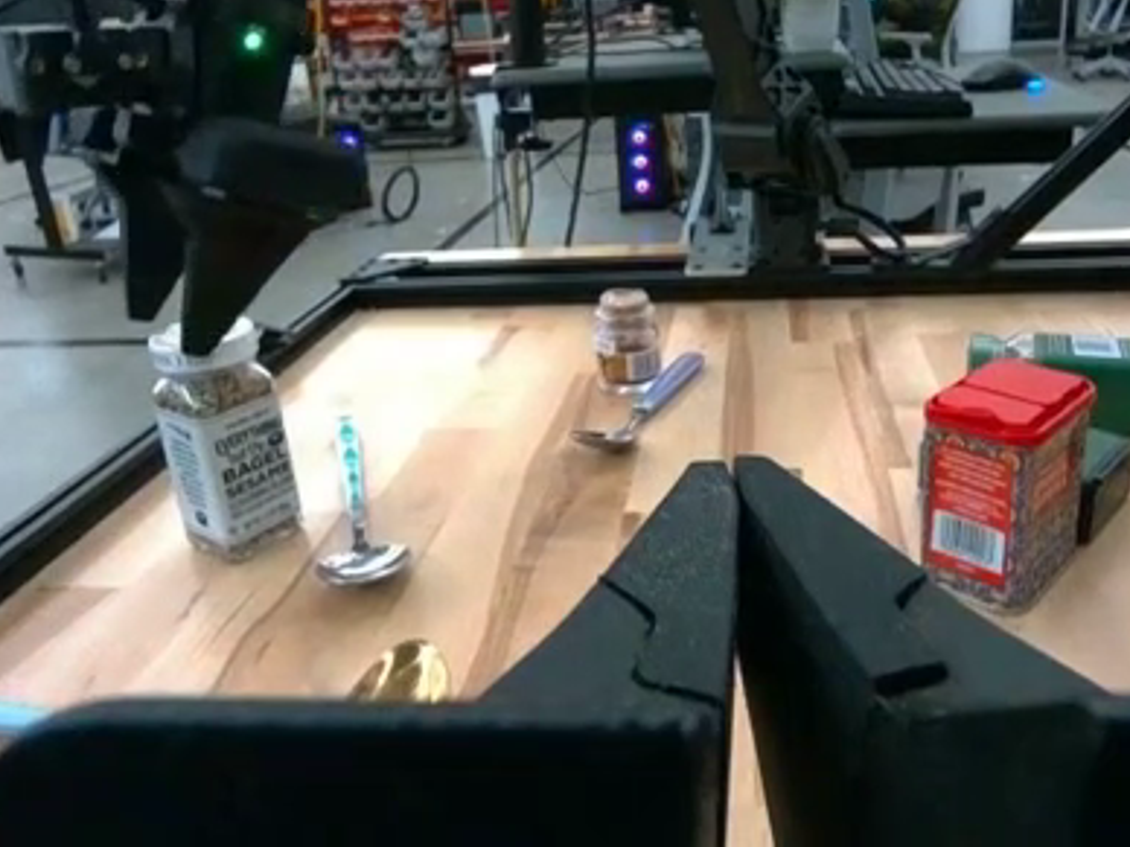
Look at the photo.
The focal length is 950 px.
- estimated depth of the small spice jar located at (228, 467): 43.4cm
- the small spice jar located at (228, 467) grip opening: 5.4cm
